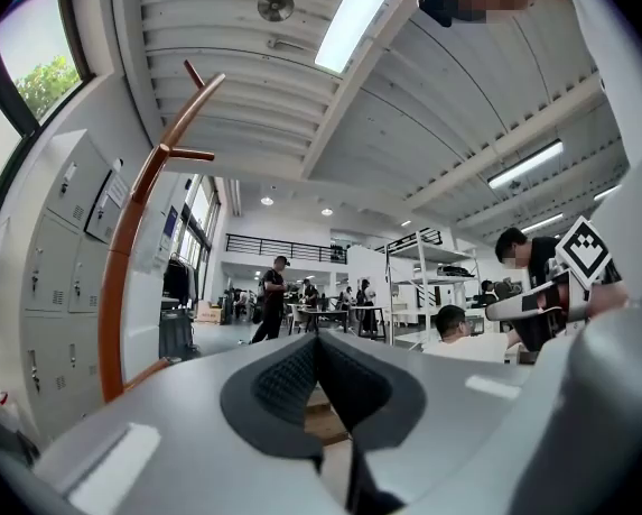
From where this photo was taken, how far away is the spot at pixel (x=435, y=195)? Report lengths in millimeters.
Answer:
2306 millimeters.
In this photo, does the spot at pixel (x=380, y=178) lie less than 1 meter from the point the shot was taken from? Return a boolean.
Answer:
False
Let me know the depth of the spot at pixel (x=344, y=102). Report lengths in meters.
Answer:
1.093 meters.
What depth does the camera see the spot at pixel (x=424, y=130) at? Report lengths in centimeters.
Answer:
143.0 centimeters.
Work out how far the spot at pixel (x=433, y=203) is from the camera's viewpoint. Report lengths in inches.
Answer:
111.1 inches.
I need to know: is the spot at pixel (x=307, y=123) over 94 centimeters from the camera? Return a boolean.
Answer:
True
